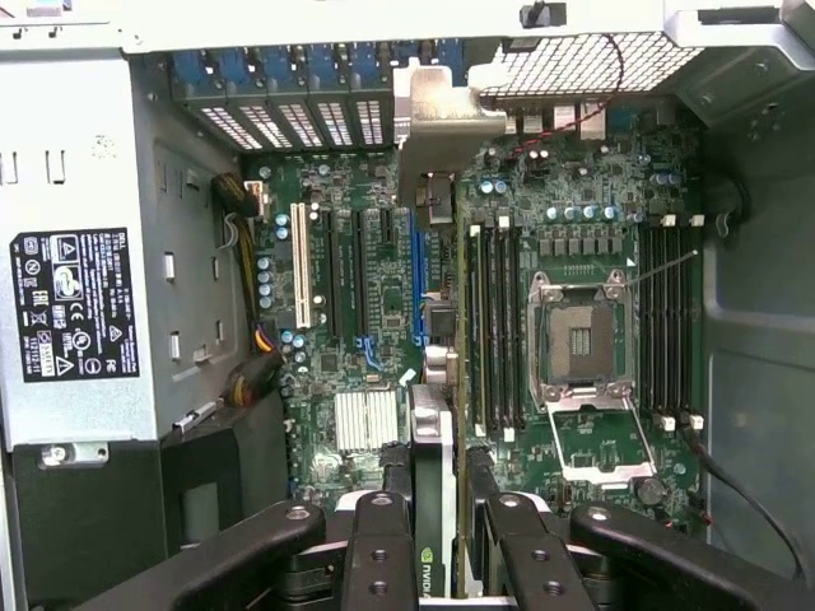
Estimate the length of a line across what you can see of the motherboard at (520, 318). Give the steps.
Actual span: about 31.6 cm
Edge pixels: (262, 318), (698, 318)
Apparent span = 698 - 262 = 436 px
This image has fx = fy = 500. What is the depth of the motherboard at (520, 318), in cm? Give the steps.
Depth = focal length * actual span / apparent span = 500 * 31.6 / 436 = 36.2 cm
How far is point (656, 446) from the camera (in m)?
0.37
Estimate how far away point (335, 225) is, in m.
0.35
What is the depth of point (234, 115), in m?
0.27
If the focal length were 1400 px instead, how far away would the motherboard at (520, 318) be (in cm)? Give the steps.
Depth = focal length * actual span / apparent span = 1400 * 31.6 / 436 = 101.5 cm
